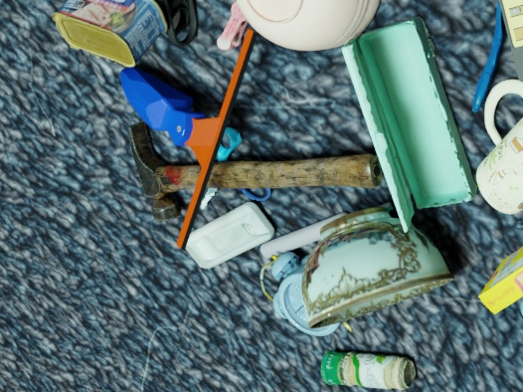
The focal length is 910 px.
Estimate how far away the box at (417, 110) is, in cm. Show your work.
Edges: (380, 27), (438, 207)
Physical size ≈ 17.9 cm
Size in the image = √((438 − 380)² + (207 − 27)²) = 189 px
Distance = focal length × physical size ÷ size in the image = 910 × 17.9 ÷ 189 = 86.2 cm
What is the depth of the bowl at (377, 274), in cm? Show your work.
Edges: (303, 299), (438, 250)
Physical size ≈ 14.8 cm
Size in the image = √((438 − 303)² + (299 − 250)²) = 144 px
Distance = focal length × physical size ÷ size in the image = 910 × 14.8 ÷ 144 = 93.5 cm
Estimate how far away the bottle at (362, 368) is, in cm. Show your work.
Edges: (320, 366), (416, 374)
Physical size ≈ 11.2 cm
Size in the image = √((416 − 320)² + (374 − 366)²) = 96 px
Distance = focal length × physical size ÷ size in the image = 910 × 11.2 ÷ 96 = 106.2 cm
